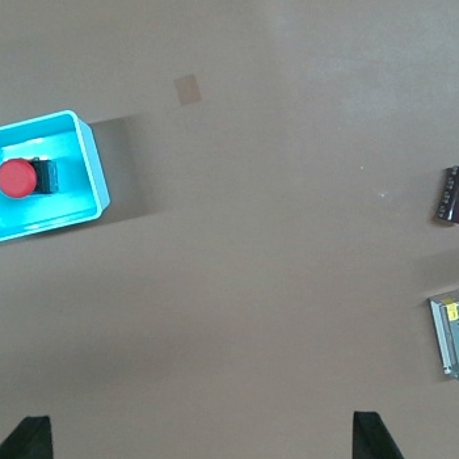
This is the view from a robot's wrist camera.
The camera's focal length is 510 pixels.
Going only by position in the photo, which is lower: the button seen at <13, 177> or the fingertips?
The fingertips are lower in the photo.
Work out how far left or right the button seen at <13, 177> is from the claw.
Roughly 20.6 centimetres to the left.
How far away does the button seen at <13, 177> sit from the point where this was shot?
It's 48.7 centimetres away.
